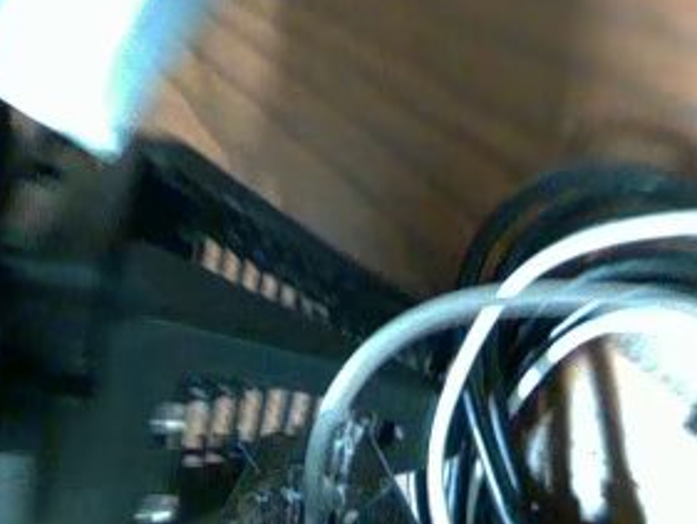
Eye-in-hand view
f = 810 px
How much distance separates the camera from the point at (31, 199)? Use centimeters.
about 14.9 centimeters
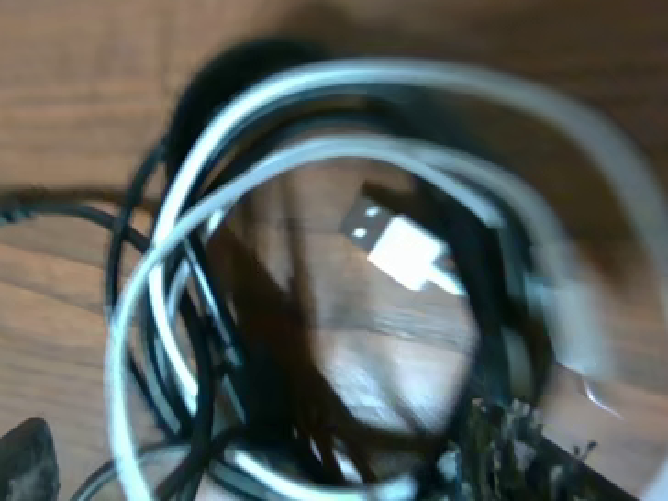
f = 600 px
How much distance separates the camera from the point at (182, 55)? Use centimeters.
about 16.9 centimeters
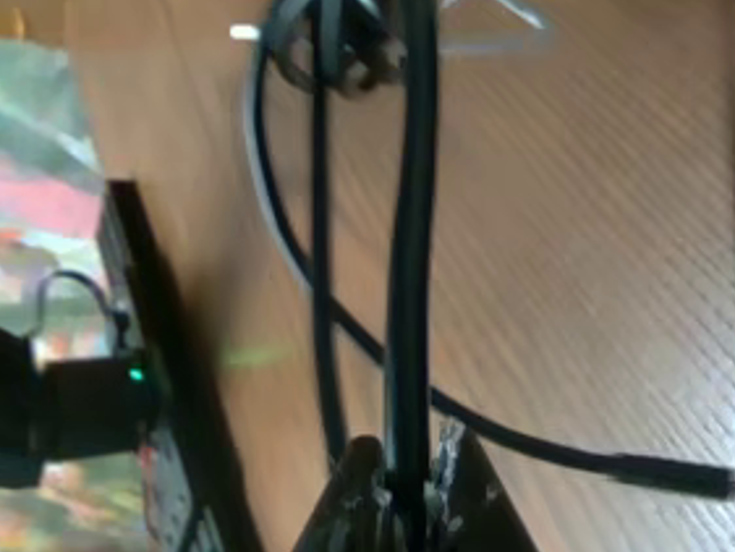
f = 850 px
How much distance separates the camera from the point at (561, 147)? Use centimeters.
about 25.4 centimeters
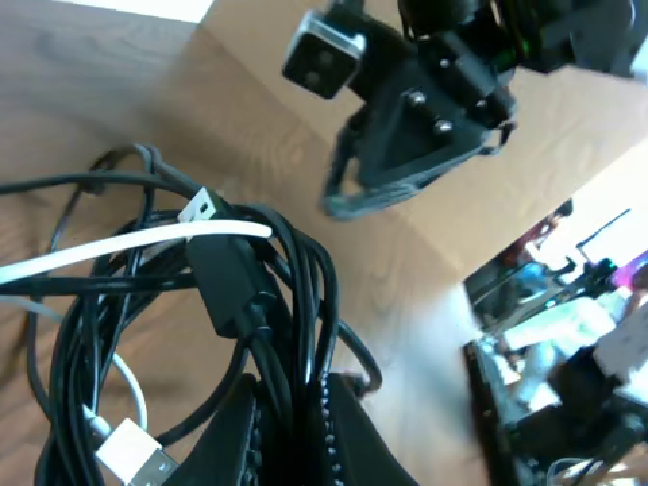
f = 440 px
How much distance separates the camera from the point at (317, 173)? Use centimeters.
about 79.8 centimeters
